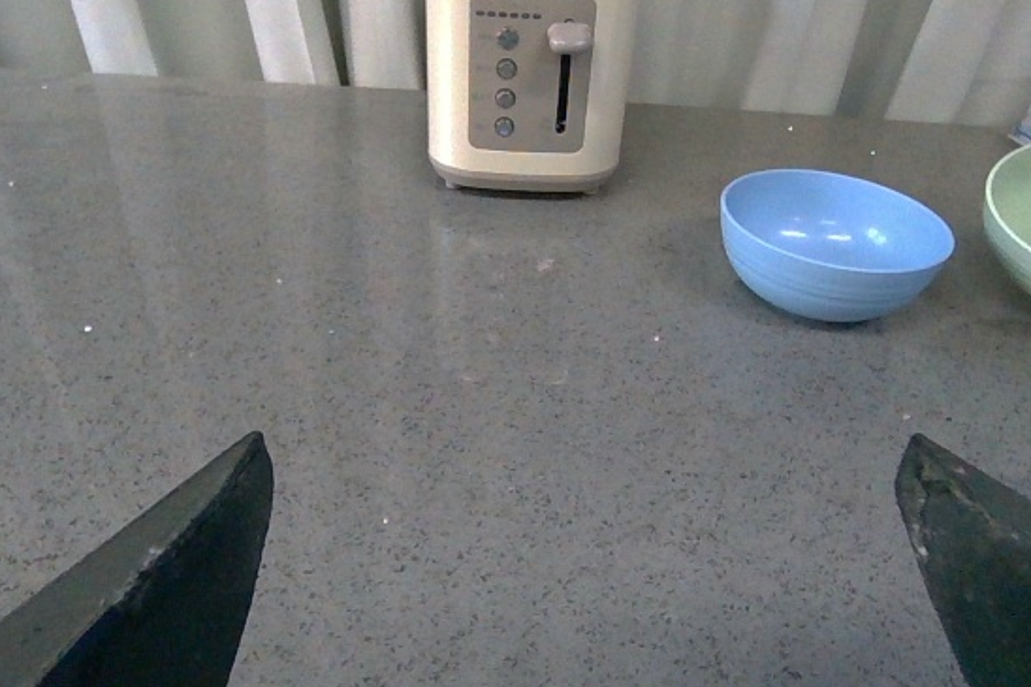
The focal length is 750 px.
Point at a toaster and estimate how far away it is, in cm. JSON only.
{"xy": [531, 49], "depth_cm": 50.6}
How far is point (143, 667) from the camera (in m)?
0.070
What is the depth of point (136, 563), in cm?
7.3
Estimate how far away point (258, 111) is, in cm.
73.2
